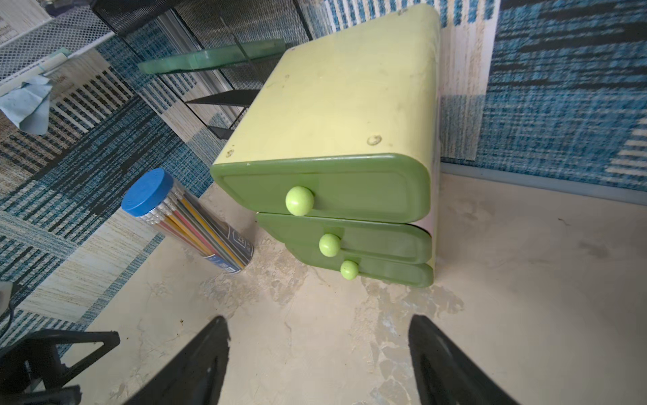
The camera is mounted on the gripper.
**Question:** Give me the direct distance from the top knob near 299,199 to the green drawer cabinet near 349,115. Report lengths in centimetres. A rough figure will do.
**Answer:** Just about 7 centimetres.

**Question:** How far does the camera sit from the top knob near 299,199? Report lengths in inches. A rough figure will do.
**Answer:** Close to 7 inches.

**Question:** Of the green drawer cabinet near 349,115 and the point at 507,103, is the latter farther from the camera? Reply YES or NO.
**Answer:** YES

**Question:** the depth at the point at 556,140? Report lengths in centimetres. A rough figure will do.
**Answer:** 30 centimetres, roughly.

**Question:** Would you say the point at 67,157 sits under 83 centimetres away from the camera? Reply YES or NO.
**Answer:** YES

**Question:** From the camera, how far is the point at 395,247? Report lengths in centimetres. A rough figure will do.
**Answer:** Close to 22 centimetres.

